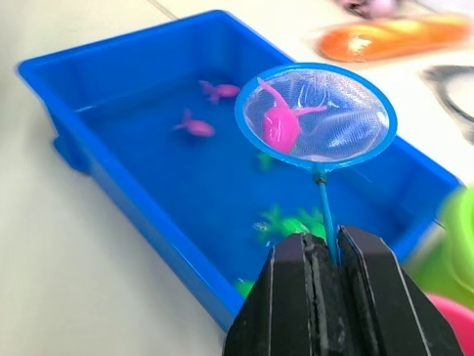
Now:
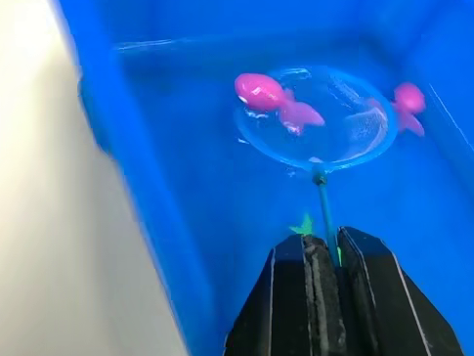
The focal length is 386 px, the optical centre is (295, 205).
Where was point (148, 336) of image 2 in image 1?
[147, 259]
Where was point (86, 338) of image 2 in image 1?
[115, 268]
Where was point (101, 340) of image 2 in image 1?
[123, 267]
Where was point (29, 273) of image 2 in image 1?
[73, 248]
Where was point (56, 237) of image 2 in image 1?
[80, 228]
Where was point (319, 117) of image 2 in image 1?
[206, 128]
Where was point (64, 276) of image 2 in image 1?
[92, 244]
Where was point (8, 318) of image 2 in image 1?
[70, 269]
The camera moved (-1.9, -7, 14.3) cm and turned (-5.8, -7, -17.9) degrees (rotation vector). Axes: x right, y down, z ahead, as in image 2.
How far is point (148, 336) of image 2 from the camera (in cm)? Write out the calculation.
Match in image 1: (147, 259)
Lens distortion: small
Corrected for the turn = (147, 259) rotated by (5.8, 7, 17.9) degrees = (196, 180)
Parallax in y = 180 - 336 = -156 px
Pixels from centre = 180 - 205 = -25 px
Depth = (focal length × move down - pixels from centre × move ahead) / parallax = (386 × (-7) - (-25) × 14.3) / (-156) = (-2702 - (-357.5)) / (-156) = -2344.5 / (-156) = 15.0 cm
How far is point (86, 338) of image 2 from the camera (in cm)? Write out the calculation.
Match in image 1: (115, 268)
Lens distortion: small
Corrected for the turn = (115, 268) rotated by (5.8, 7, 17.9) degrees = (166, 179)
Parallax in y = 179 - 338 = -159 px
Pixels from centre = 179 - 205 = -26 px
Depth = (focal length × move down - pixels from centre × move ahead) / parallax = (386 × (-7) - (-26) × 14.3) / (-159) = (-2702 - (-371.8)) / (-159) = -2330.2 / (-159) = 14.7 cm
